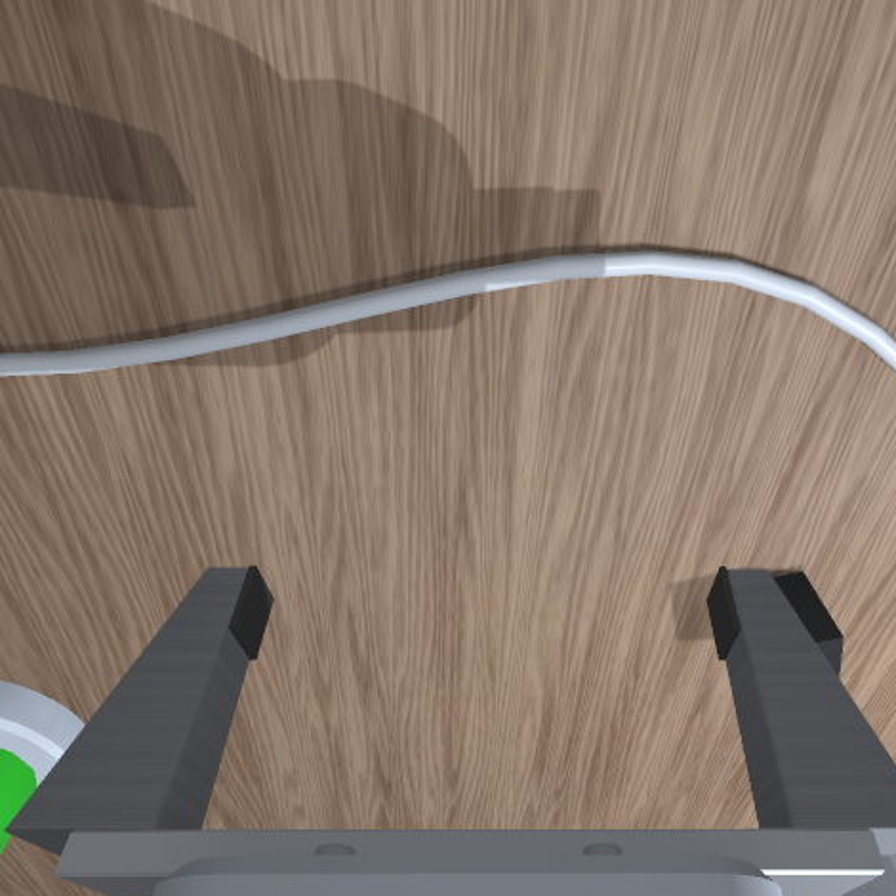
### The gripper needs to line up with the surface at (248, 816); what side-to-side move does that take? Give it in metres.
Roughly 0.157m to the left.

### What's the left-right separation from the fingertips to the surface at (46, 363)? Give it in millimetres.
My estimate is 140mm to the left.

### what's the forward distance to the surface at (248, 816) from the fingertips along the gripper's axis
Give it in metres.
Approx. 0.037m.

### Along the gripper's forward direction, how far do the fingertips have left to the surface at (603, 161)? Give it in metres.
Roughly 0.124m.

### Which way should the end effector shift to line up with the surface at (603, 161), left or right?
The answer is right.

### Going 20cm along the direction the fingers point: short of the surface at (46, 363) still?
no

